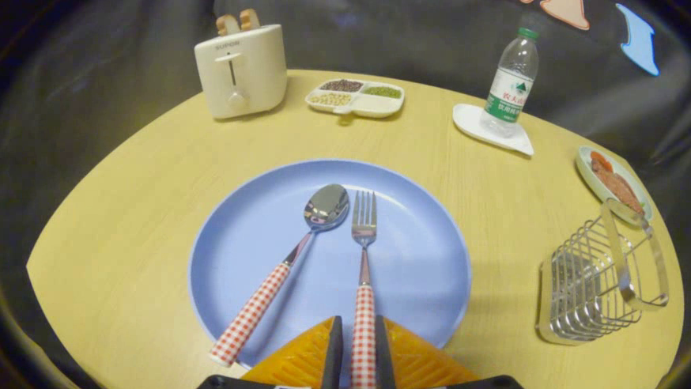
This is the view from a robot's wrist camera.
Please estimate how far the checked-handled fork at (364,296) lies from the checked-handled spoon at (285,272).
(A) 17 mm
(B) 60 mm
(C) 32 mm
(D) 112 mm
(B) 60 mm
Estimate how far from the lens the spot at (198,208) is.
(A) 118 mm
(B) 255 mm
(B) 255 mm
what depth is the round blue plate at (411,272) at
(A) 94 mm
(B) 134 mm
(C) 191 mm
(C) 191 mm
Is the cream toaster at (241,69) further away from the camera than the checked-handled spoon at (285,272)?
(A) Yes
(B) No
(A) Yes
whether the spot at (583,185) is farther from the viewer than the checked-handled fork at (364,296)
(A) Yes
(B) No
(A) Yes
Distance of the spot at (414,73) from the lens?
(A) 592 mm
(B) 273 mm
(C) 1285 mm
(A) 592 mm
